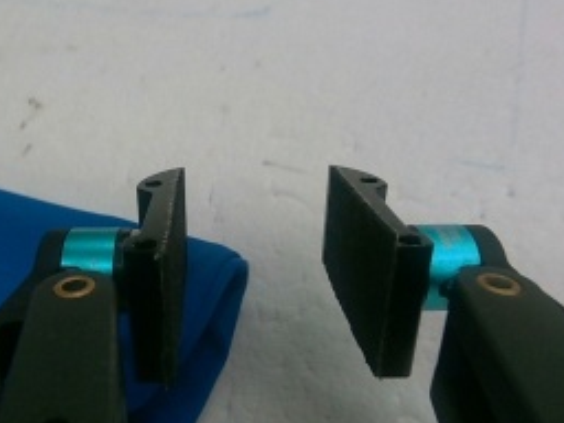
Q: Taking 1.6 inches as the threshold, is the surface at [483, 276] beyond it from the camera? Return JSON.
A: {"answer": true}
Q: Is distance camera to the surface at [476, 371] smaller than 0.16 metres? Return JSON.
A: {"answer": true}
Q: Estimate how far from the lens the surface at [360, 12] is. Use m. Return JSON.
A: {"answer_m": 0.178}
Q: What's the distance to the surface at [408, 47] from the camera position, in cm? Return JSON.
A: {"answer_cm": 16.6}
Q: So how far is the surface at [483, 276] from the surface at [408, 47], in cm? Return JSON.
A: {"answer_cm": 11.1}
